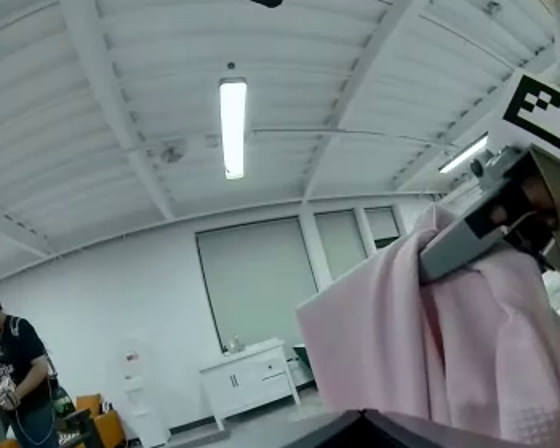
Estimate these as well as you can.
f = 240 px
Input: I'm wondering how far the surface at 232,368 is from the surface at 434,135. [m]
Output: They're about 3.954 m apart.
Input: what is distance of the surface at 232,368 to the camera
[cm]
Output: The depth is 247.0 cm.
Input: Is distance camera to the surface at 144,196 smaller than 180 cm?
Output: no
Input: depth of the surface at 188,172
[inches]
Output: It's about 117.3 in away.
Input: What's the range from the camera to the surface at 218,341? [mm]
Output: Roughly 3065 mm from the viewpoint.
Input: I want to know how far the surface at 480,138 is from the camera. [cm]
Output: It's roughly 252.5 cm from the lens.
